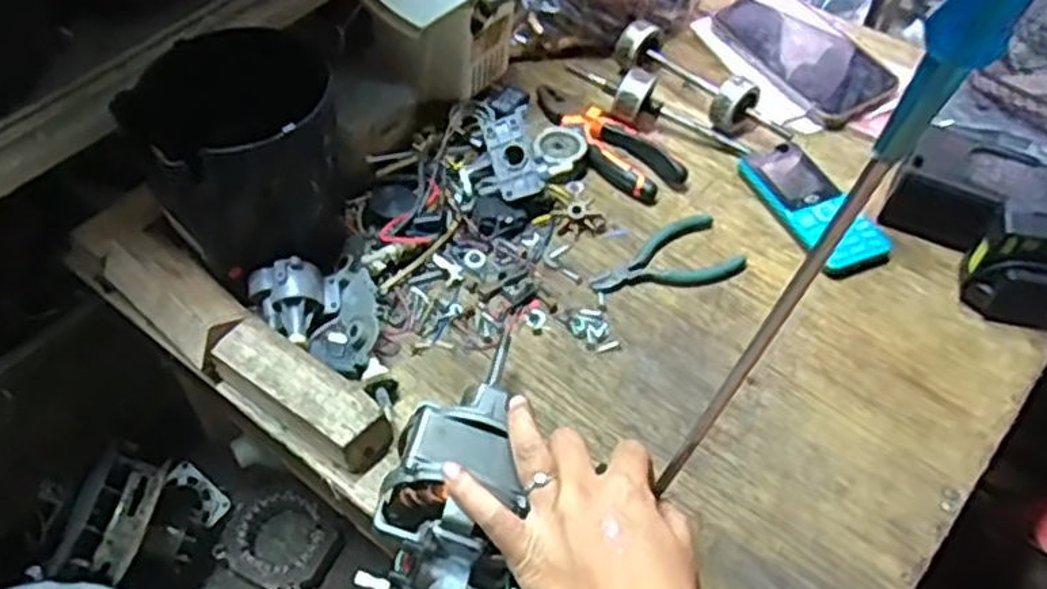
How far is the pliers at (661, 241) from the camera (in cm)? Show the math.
Edges: (597, 293), (739, 255)
Real size parallel to the image plane ≈ 11.0 cm
Size in pixels = √((739 − 597)² + (293 − 255)²) = 147 px
Focal length ≈ 860 px
Distance from the camera = focal length × real size ÷ size in pixels = 860 × 11.0 ÷ 147 = 64.4 cm
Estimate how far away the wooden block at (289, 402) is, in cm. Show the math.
Edges: (221, 336), (387, 453)
Real size parallel to the image plane ≈ 13.4 cm
Size in pixels = √((387 − 221)² + (453 − 336)²) = 203 px
Distance from the camera = focal length × real size ÷ size in pixels = 860 × 13.4 ÷ 203 = 56.8 cm
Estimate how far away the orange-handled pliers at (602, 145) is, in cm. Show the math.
Edges: (537, 87), (683, 190)
Real size parallel to the image plane ≈ 14.8 cm
Size in pixels = √((683 − 537)² + (190 − 87)²) = 179 px
Distance from the camera = focal length × real size ÷ size in pixels = 860 × 14.8 ÷ 179 = 71.1 cm
